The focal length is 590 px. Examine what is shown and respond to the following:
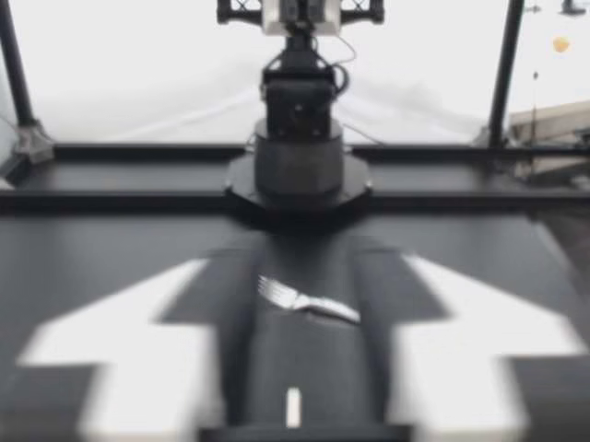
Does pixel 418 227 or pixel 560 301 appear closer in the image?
pixel 560 301

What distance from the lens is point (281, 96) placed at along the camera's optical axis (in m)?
0.683

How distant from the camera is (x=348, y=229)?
0.725m

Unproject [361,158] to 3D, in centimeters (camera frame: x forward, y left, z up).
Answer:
(90.5, -7.4, 9.1)

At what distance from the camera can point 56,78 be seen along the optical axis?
42.47 inches

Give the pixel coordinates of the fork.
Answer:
(310, 300)

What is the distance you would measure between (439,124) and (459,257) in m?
0.422

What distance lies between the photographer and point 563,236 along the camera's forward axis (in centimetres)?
71.2

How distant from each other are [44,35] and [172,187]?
0.457 metres

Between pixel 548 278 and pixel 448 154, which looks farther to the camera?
pixel 448 154

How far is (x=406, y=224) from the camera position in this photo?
0.736 metres

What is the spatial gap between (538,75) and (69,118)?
93.0 centimetres

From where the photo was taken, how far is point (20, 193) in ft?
2.537

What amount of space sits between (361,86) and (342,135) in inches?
15.42

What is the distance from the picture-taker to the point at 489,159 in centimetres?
90.0

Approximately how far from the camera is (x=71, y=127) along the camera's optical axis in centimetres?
102.3

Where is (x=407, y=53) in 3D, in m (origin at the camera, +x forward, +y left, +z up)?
(1.031, -0.165, 0.288)

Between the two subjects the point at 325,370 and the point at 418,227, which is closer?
the point at 325,370
